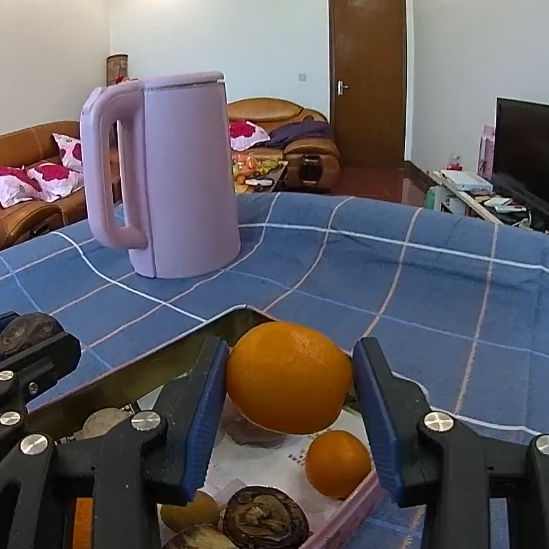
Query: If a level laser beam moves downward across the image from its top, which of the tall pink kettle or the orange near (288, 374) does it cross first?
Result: the tall pink kettle
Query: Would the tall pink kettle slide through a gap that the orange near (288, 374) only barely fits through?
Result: no
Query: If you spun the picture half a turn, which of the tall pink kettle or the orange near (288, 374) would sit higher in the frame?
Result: the orange
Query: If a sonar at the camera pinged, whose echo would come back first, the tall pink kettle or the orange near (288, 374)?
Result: the orange
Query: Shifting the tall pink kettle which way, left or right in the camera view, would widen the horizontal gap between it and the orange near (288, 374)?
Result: left
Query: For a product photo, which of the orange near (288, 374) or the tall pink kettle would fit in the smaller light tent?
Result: the orange
